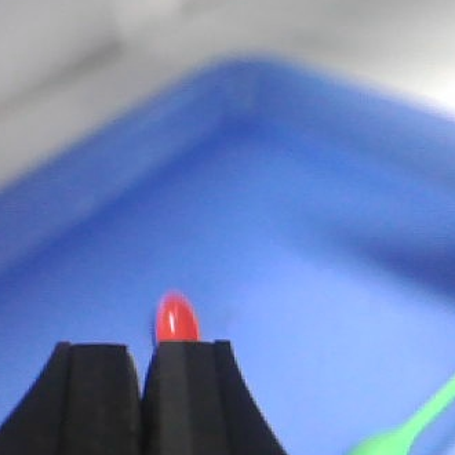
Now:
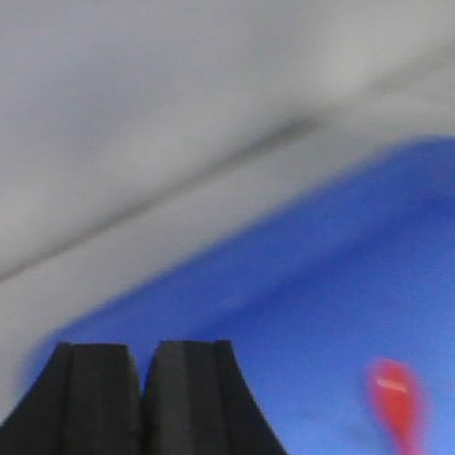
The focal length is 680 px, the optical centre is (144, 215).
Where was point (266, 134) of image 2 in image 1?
[76, 59]
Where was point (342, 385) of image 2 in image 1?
[131, 325]
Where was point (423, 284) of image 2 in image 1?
[220, 212]
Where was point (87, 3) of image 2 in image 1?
out of view
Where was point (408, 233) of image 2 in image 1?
[210, 159]
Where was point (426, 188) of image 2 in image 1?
[230, 111]
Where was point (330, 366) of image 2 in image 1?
[121, 305]
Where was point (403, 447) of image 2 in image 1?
hidden
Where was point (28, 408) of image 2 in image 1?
on the gripper
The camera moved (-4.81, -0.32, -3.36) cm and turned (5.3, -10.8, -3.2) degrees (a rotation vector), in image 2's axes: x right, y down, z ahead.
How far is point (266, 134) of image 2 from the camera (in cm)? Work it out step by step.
Match in image 1: (76, 59)
Lens distortion: small
Corrected for the turn = (76, 59) rotated by (-5.3, 10.8, 3.2) degrees = (212, 124)
Shift in x = 212 − 266 = -54 px
Pixels from centre = 212 − 144 = 68 px
Depth = (focal length × move right − pixels from centre × move ahead) / shift = (680 × (-4.81) − 68 × (-3.36)) / (-54) = (-3270.8 − (-228.48)) / (-54) = -3042.32 / (-54) = 56.3 cm
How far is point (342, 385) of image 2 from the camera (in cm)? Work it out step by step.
Match in image 1: (131, 325)
Lens distortion: small
Corrected for the turn = (131, 325) rotated by (-5.3, 10.8, 3.2) degrees = (253, 396)
Shift in x = 253 − 342 = -89 px
Pixels from centre = 253 − 144 = 109 px
Depth = (focal length × move right − pixels from centre × move ahead) / shift = (680 × (-4.81) − 109 × (-3.36)) / (-89) = (-3270.8 − (-366.24)) / (-89) = -2904.56 / (-89) = 32.6 cm
